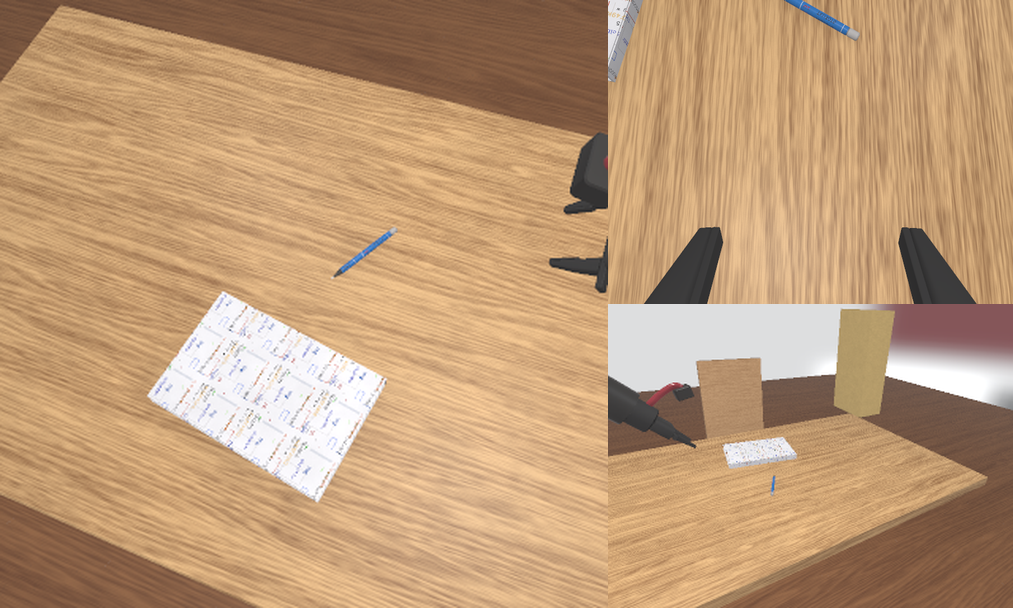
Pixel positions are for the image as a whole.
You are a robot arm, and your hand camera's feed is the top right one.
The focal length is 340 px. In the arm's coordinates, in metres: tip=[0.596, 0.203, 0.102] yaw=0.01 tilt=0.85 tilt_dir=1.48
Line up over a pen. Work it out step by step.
Pen: pixel (825, 18)
Where the gripper would land, going straight down: (785, 231)
Gap right in the image ≈ 0.030 m
Gap up in the image ≈ 0.173 m
Image right, in the arm's axes = (cos(yaw), sin(yaw)) = (cos(0.01), sin(0.01)) = (1.000, 0.010)
Image up, in the arm's axes = (-sin(yaw), cos(yaw)) = (-0.010, 1.000)
Move = gap right × image right + gap up × image up = 0.030 × (1.000, 0.010) + 0.173 × (-0.010, 1.000) = (0.028, 0.173) m
New position = tip + move = (0.596, 0.203) + (0.028, 0.173) = (0.624, 0.376) m
Distance to move = √(0.028² + 0.173²) = 0.175 m
Lined up already (within 0.02 m)? 0.175 ≥ 0.02, so no
